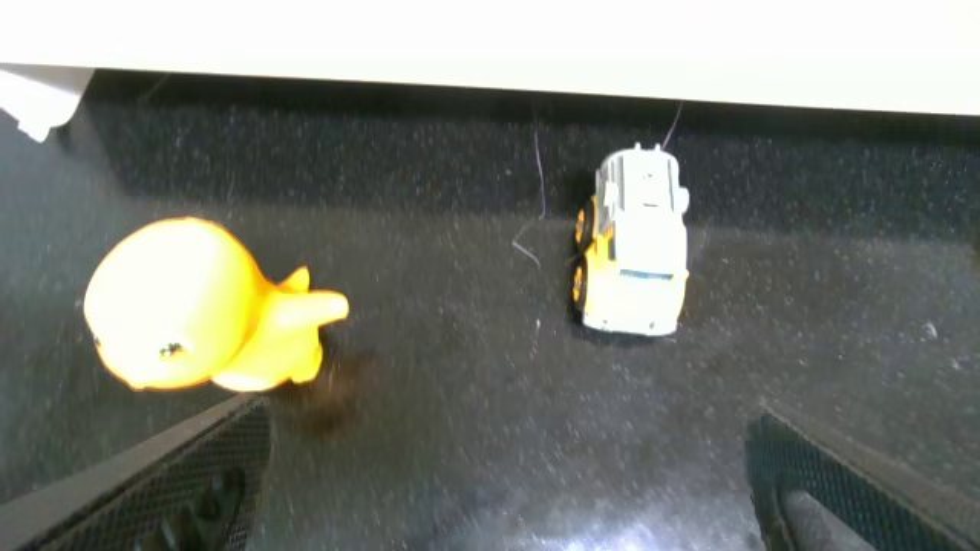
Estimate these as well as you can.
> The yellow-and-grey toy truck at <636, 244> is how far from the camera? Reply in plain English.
From the viewpoint of this photo, the yellow-and-grey toy truck at <636, 244> is 0.273 metres away.
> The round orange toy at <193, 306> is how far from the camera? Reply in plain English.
From the viewpoint of this photo, the round orange toy at <193, 306> is 0.196 metres away.
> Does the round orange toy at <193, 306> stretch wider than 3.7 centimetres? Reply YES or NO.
YES
